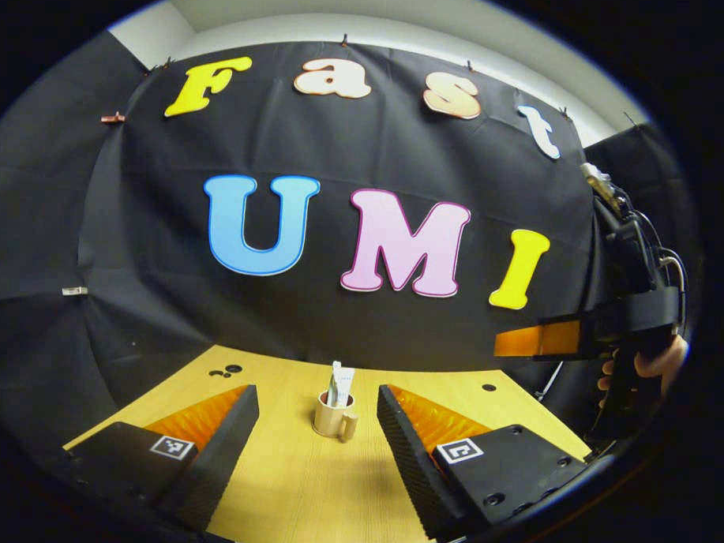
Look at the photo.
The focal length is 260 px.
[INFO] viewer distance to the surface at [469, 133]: 661 mm
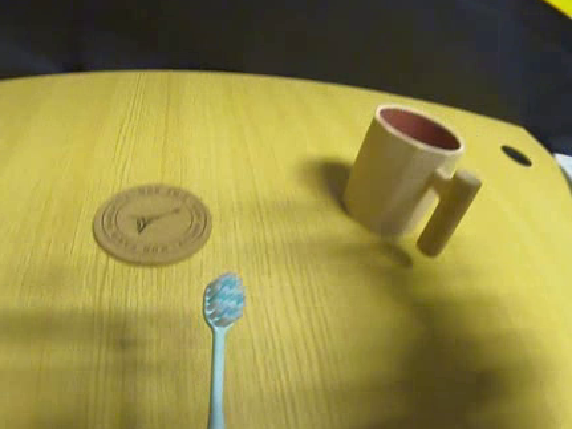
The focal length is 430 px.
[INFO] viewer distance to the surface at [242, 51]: 554 mm
